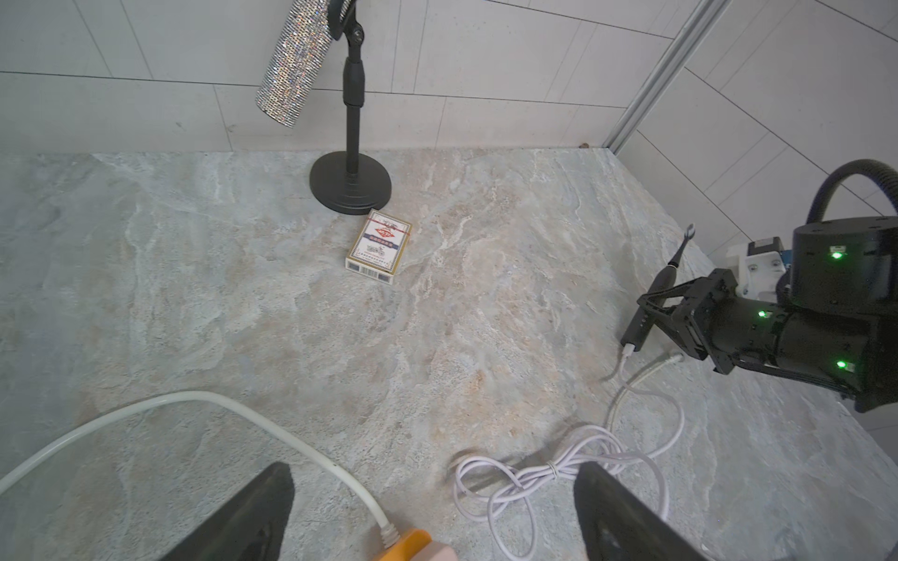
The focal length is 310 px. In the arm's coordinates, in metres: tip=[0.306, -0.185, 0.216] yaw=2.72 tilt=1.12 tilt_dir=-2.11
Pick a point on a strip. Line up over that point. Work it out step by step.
Strip: at (409, 543)
Spot straight below the gripper: (378, 515)
Offset right in the picture ~ 0.023 m
Offset up in the picture ~ -0.016 m
Picture right, in the arm's axes = (cos(yaw), sin(yaw)) = (cos(2.72), sin(2.72)) = (-0.912, 0.409)
Picture up, in the arm's axes = (-sin(yaw), cos(yaw)) = (-0.409, -0.912)
Move = offset right * picture right + offset up * picture up = 0.023 * (-0.912, 0.409) + (-0.016) * (-0.409, -0.912) = (-0.014, 0.024) m
Target = tip + move = (0.306, -0.185) + (-0.014, 0.024) = (0.292, -0.161) m
Length of the move = sqrt((-0.014)**2 + 0.024**2) = 0.028 m
Lined up before the move (within 0.02 m)? 0.028 >= 0.02, so no
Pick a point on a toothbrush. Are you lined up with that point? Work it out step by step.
Toothbrush: at (639, 327)
Spot straight below the gripper: (378, 515)
Offset right in the picture ~ 0.314 m
Offset up in the picture ~ 0.192 m
Picture right, in the arm's axes = (cos(yaw), sin(yaw)) = (cos(2.72), sin(2.72)) = (-0.912, 0.409)
Picture up, in the arm's axes = (-sin(yaw), cos(yaw)) = (-0.409, -0.912)
Move = offset right * picture right + offset up * picture up = 0.314 * (-0.912, 0.409) + 0.192 * (-0.409, -0.912) = (-0.365, -0.047) m
Target = tip + move = (0.306, -0.185) + (-0.365, -0.047) = (-0.059, -0.232) m
Length of the move = sqrt((-0.365)**2 + (-0.047)**2) = 0.368 m
Lined up (within 0.02 m)? 0.368 >= 0.02, so no
